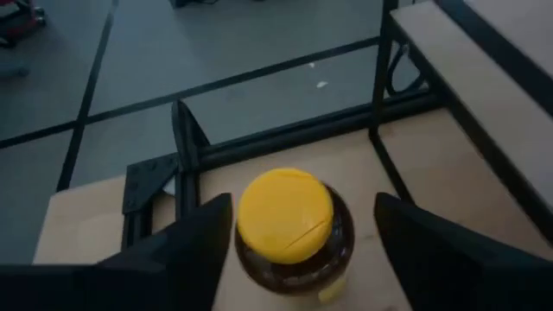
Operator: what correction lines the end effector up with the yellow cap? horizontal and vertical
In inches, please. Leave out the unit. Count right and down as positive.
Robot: (-0.3, -0.2)
